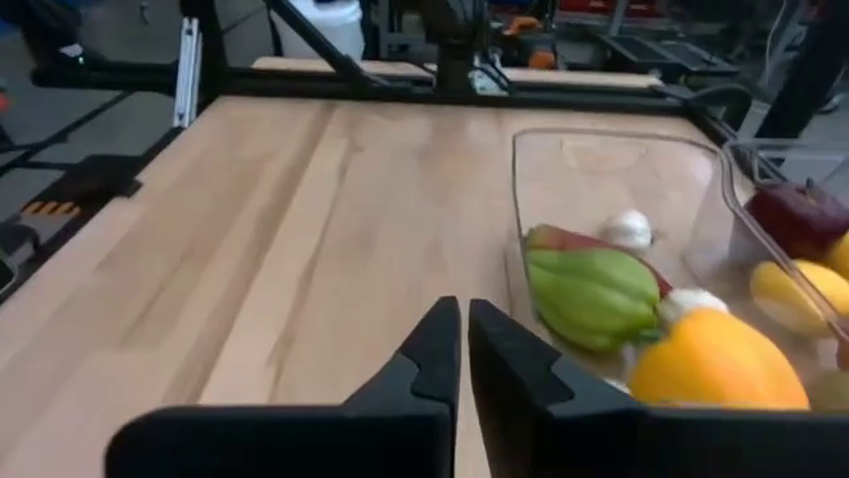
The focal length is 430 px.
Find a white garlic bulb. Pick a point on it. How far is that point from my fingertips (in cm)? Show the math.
Where the fingertips would meet: pixel (468, 315), depth ~ 10.9 cm
White garlic bulb: pixel (626, 230), depth ~ 36.3 cm
Forward = object depth - fingertip depth = 36.3 - 10.9 = 25.4 cm
Right of the fingertips ~ 15.9 cm
Down from the fingertips ~ -2.8 cm
Total distance = sqrt(forward**2 + right**2 + down**2) = sqrt(25.4**2 + 15.9**2 + (-2.8)**2) = 30.1 cm
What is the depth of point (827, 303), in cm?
26.5
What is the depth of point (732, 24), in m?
3.031
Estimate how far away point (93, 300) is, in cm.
33.7
